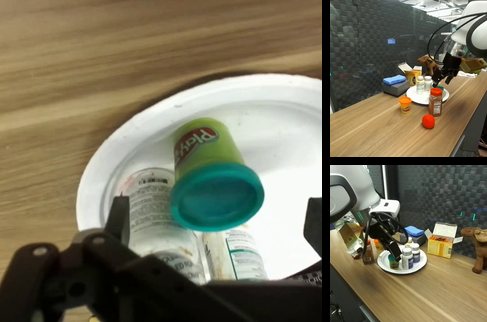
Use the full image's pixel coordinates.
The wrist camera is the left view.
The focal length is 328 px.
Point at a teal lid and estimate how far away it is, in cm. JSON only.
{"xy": [217, 196], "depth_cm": 17.7}
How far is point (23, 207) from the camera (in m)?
0.253
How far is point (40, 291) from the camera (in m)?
0.091
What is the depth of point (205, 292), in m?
0.083
